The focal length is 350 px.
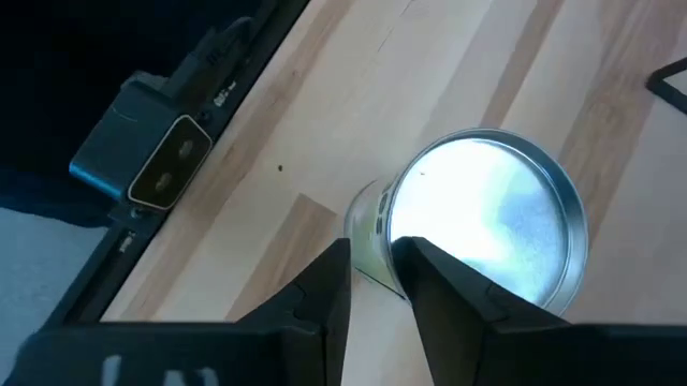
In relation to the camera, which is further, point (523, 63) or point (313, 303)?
point (523, 63)

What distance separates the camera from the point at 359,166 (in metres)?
0.186

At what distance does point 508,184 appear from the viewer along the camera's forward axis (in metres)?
0.100

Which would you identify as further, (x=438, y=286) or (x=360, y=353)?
(x=360, y=353)

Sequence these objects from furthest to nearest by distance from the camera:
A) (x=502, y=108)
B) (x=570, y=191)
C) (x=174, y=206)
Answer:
(x=502, y=108)
(x=174, y=206)
(x=570, y=191)

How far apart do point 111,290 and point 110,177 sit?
0.071 m

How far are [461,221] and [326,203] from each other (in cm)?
9.3

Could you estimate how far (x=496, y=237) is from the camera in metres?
0.099

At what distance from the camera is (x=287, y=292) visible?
0.224ft

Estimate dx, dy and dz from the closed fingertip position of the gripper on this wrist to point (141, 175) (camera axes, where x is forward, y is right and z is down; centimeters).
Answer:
(1.5, -8.4, -2.5)

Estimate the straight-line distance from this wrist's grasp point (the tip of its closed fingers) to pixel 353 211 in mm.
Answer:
73

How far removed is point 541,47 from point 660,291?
0.163 metres

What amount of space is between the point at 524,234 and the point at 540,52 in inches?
6.26

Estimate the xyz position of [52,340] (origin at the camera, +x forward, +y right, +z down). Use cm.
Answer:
(3.4, -2.9, 1.5)

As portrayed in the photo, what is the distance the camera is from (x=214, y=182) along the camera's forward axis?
0.569 ft

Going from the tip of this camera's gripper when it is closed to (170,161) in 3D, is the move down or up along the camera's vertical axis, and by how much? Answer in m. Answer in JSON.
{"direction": "up", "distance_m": 0.032}

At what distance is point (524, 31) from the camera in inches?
8.15

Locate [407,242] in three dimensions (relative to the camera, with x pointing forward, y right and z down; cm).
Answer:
(10.0, 1.7, 1.4)

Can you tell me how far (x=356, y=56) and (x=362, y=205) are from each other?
0.082 meters

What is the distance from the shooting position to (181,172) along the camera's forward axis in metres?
0.153

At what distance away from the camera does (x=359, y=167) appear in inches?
7.31

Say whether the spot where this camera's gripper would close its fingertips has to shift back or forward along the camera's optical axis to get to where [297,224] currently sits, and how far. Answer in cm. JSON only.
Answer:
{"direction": "forward", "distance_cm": 6.9}

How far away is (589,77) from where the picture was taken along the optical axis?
21.1cm

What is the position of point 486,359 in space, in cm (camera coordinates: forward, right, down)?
(5.9, 2.4, 2.8)

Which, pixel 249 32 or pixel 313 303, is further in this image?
pixel 249 32

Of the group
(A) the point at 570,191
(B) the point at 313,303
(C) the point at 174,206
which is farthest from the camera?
(C) the point at 174,206

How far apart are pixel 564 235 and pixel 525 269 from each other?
16 mm
